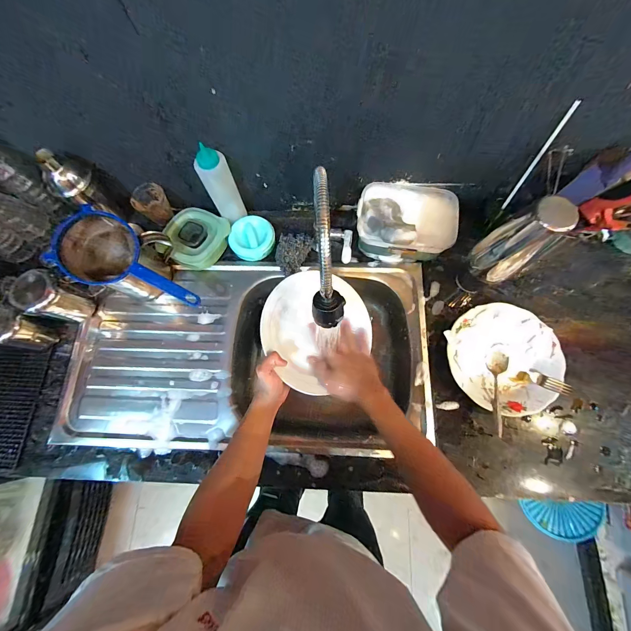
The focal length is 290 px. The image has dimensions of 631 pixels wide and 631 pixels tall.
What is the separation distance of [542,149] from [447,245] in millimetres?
210

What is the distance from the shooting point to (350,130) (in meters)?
0.558

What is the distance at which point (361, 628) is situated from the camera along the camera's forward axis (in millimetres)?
253

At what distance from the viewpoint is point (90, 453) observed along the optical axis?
0.574 meters

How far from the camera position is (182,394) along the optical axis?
58.4cm

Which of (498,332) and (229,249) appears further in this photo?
(229,249)

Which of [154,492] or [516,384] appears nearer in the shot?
[516,384]

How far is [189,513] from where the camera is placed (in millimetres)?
393

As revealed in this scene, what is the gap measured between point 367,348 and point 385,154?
1.278 ft

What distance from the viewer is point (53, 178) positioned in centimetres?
55.1

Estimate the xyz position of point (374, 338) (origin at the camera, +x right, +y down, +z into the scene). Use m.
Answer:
(0.149, 0.059, 0.737)

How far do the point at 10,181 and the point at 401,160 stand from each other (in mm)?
768

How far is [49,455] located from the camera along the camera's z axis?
0.569m

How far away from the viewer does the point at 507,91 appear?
0.464 metres

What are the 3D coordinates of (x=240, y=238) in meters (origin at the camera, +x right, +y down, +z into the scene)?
(-0.168, -0.174, 0.657)

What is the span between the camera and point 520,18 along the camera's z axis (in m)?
0.408

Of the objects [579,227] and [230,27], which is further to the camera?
[579,227]

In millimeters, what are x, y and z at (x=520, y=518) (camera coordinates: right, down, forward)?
(850, 842, 1217)

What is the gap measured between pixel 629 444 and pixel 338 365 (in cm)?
56.0

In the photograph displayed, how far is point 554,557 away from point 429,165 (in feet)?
5.092

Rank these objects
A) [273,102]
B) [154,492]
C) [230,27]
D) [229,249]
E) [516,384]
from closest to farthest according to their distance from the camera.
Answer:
1. [230,27]
2. [273,102]
3. [516,384]
4. [229,249]
5. [154,492]

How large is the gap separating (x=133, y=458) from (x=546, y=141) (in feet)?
3.087

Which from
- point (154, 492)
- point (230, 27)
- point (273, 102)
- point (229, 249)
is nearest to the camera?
point (230, 27)
